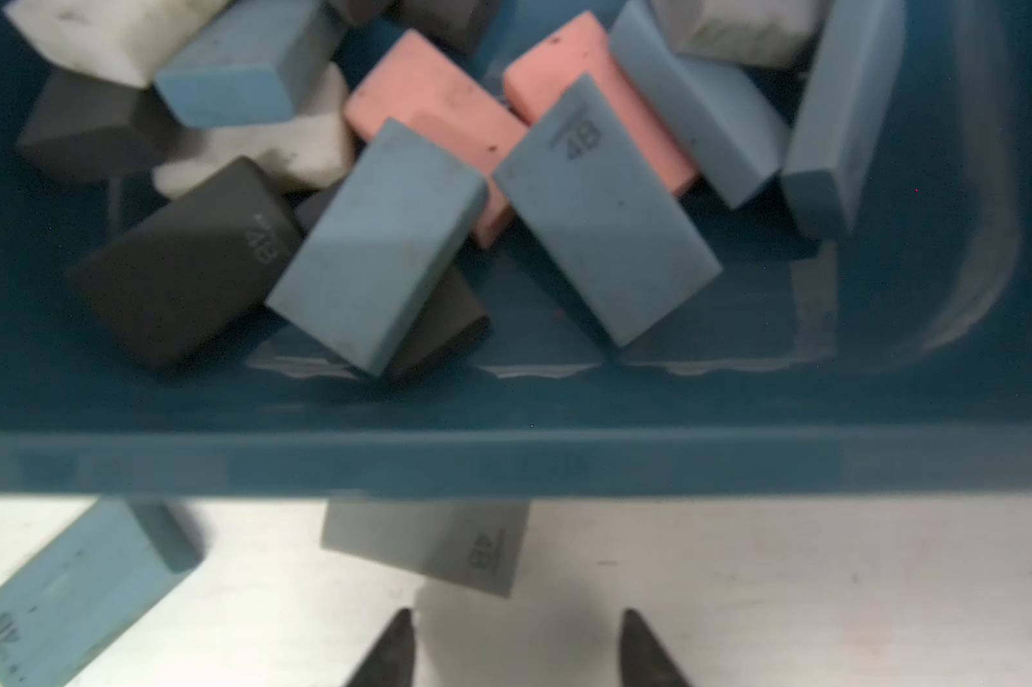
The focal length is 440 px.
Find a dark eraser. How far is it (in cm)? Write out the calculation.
Pixel: (192, 268)
Opposite edges: (107, 327), (287, 206)
Size in the image = √((287 − 107)² + (327 − 206)²) = 217 px
Actual size ≈ 4.6 cm
Depth = focal length × actual size / size in the image = 440 × 4.6 / 217 = 9.3 cm
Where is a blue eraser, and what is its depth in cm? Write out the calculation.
Pixel: (591, 198)
Opposite edges: (538, 122), (669, 311)
Size in the image = √((669 − 538)² + (311 − 122)²) = 230 px
Actual size ≈ 4.3 cm
Depth = focal length × actual size / size in the image = 440 × 4.3 / 230 = 8.2 cm
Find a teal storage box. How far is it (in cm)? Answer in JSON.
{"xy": [988, 185], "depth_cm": 9.7}
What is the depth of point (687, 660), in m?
0.10
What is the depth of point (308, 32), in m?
0.09
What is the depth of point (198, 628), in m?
0.10
